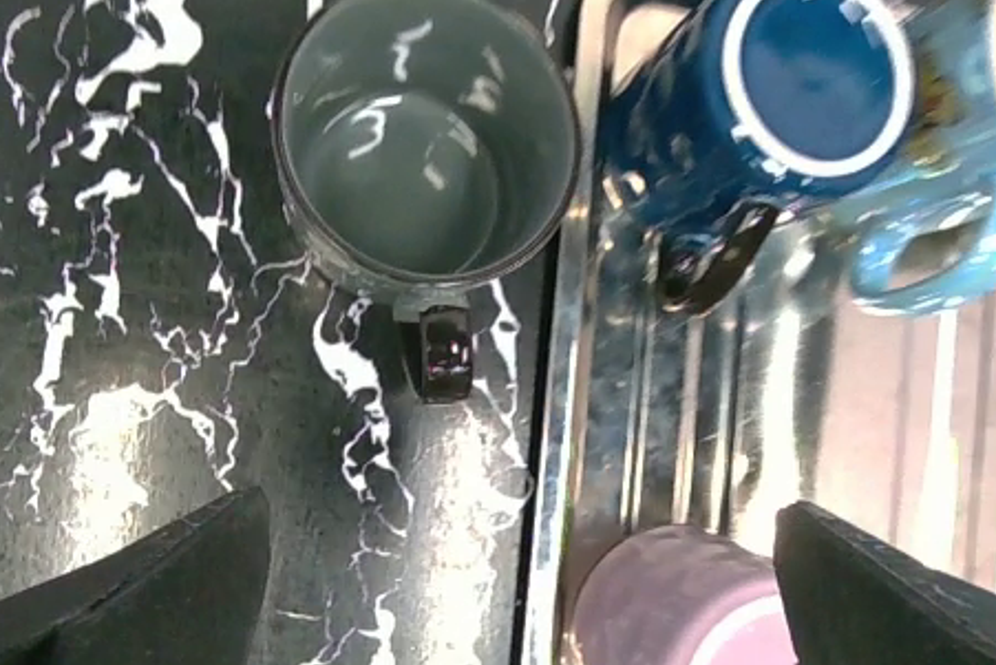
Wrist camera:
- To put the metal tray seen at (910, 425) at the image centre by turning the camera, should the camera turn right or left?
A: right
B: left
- A
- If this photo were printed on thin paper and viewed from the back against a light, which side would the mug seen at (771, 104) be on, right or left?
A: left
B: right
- A
